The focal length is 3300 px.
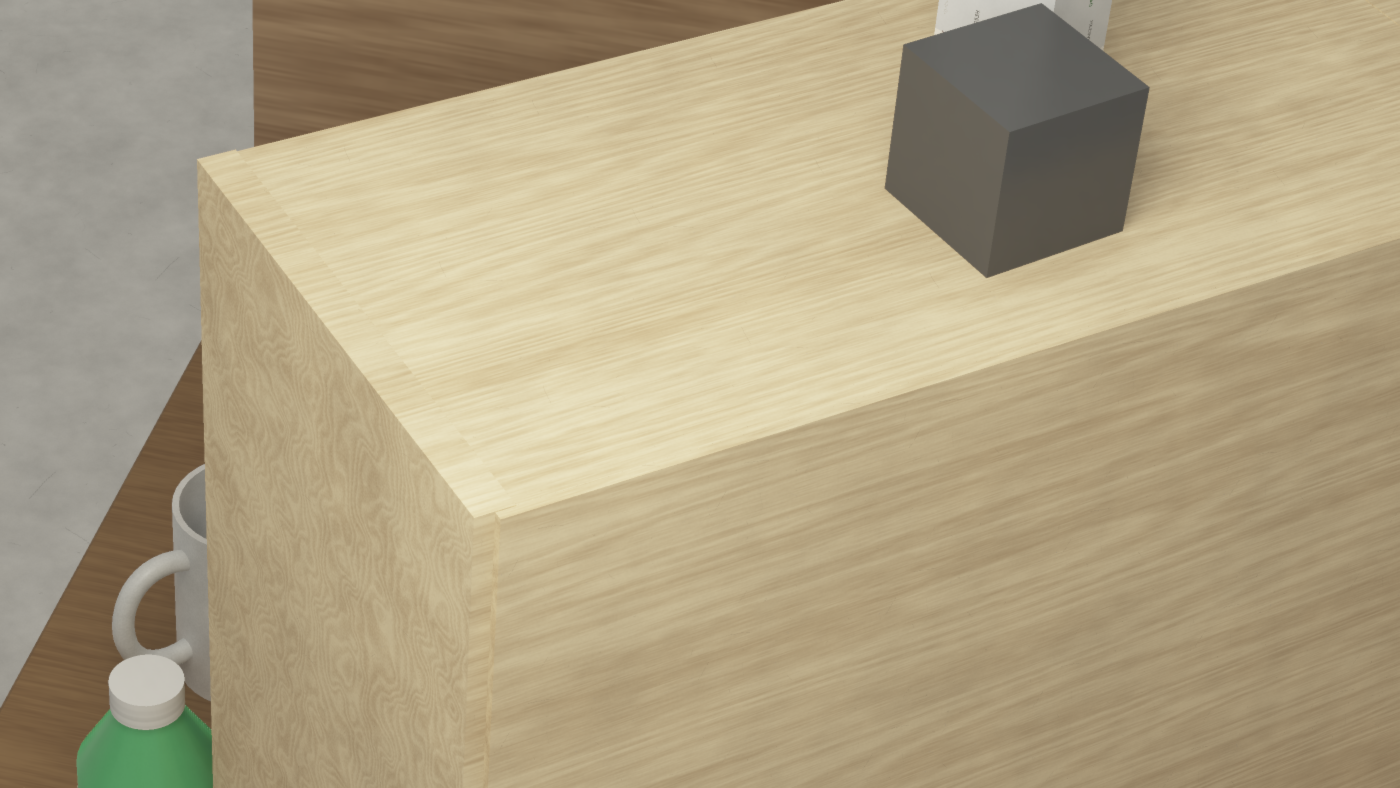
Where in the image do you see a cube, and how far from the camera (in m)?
[1015,138], 1.082 m

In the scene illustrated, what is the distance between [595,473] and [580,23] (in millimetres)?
730

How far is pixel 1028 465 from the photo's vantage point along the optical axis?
1.12m

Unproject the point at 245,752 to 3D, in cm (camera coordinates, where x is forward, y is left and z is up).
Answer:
(127.1, 17.5, -13.8)

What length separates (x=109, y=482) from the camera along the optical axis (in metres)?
2.68

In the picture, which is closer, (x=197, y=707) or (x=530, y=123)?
(x=530, y=123)

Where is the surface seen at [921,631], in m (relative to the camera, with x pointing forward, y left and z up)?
(1.141, -0.077, -0.082)

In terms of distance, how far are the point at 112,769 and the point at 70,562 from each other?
1303 millimetres

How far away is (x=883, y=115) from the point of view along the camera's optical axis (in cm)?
118.9

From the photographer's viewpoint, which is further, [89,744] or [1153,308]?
[89,744]

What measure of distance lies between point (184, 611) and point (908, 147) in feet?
1.68

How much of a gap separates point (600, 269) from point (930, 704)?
0.20 m

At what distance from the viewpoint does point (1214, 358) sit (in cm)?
113.7

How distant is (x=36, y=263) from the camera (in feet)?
9.53

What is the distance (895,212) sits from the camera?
1141 mm

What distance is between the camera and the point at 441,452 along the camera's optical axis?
102.1cm

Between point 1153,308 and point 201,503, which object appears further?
point 201,503

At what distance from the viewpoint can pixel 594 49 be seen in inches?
67.86
